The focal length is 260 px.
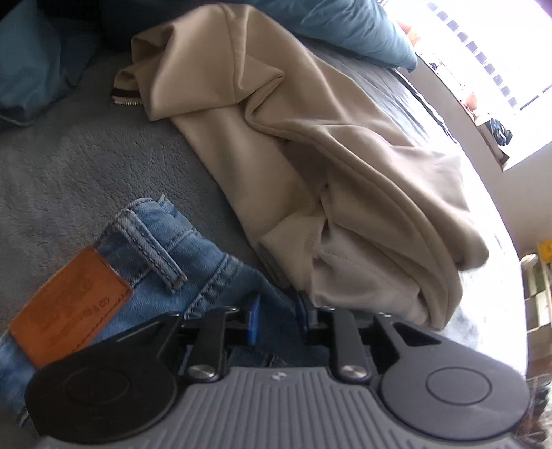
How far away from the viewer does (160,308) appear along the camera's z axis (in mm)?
130

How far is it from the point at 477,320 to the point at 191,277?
49.7 cm

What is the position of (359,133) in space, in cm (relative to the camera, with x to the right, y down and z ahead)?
(6.9, -8.5, 19.9)

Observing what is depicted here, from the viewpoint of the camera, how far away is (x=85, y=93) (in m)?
0.168

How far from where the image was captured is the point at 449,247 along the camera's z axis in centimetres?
15.7

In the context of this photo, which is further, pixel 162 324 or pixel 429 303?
pixel 429 303

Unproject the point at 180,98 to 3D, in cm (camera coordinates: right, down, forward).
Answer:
(-8.7, -12.3, 19.9)

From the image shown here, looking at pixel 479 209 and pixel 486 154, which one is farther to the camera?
pixel 486 154

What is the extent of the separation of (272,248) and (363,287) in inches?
2.73

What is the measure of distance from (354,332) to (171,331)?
2.46 inches

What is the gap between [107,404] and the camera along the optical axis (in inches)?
1.62

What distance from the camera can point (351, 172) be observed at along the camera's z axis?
18.0 centimetres

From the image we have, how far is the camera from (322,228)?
0.610ft

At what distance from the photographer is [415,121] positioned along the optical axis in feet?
1.965

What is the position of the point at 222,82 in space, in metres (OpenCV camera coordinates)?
(-0.052, -0.145, 0.211)

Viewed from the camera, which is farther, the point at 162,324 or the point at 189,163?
the point at 189,163

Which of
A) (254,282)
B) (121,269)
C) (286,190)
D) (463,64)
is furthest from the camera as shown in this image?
(463,64)

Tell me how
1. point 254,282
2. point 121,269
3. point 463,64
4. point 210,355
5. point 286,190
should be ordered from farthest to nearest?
point 463,64, point 286,190, point 254,282, point 121,269, point 210,355

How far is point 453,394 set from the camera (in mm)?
44

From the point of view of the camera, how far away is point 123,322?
0.114 meters

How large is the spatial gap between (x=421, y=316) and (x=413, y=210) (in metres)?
0.091

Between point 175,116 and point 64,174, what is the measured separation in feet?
0.369
